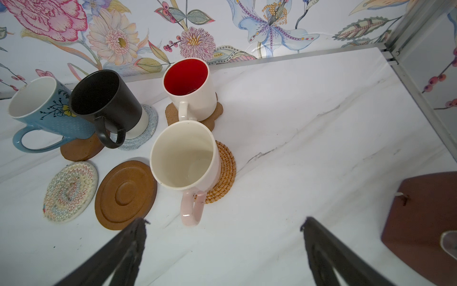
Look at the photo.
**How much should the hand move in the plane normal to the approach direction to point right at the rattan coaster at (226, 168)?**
right 4 millimetres, down 82 millimetres

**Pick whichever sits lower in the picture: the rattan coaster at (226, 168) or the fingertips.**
the fingertips

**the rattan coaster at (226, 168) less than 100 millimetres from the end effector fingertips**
no

